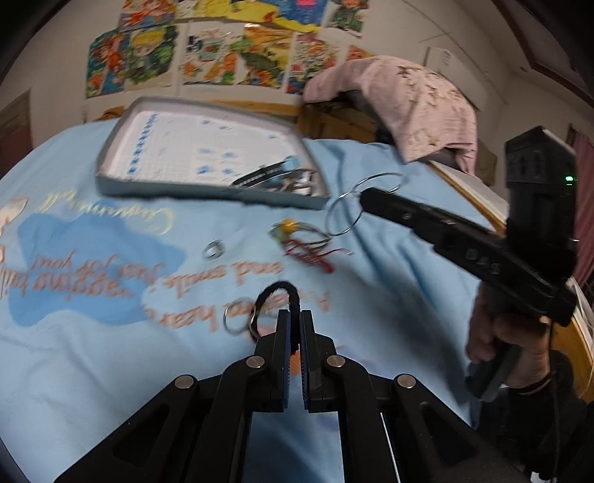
I'd like the distance from the camera to the pink cloth at pixel (408, 100). Answer: 49.4 cm
What's the z-distance of point (375, 372) from the camera? Answer: 14.7 cm
The grey tray at pixel (208, 185) or point (330, 281), which one's closer? Answer: point (330, 281)
Given 10 cm, is point (336, 370) nearer the camera than that? Answer: yes
